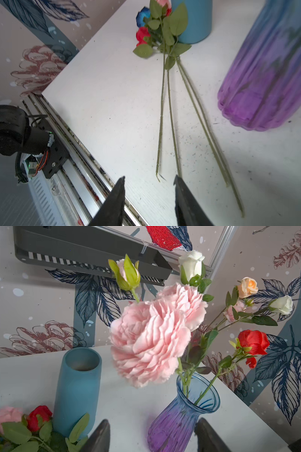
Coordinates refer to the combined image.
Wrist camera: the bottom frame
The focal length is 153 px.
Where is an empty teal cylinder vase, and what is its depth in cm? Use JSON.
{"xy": [76, 391], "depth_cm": 29.3}
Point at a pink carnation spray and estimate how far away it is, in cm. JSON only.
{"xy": [148, 341], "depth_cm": 11.7}
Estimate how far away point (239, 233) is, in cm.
72.2
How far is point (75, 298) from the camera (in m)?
0.549
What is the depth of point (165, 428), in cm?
37.2
